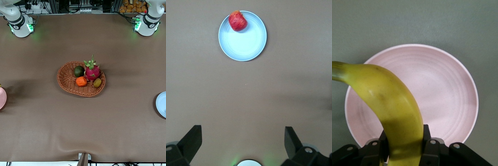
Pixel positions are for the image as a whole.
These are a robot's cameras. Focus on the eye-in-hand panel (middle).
Q1. Tell me the width of the apple at <237, 21> in the real world. Answer in m. Answer in JSON.
A1. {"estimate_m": 0.060}

Q2. Give me the direct distance from the apple at <237, 21> to the blue plate at <247, 43>. Answer in m. Answer in JSON.
A2. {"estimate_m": 0.101}

Q3. please estimate depth for the apple at <237, 21>
Answer in m. Answer in JSON.
A3. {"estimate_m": 0.519}

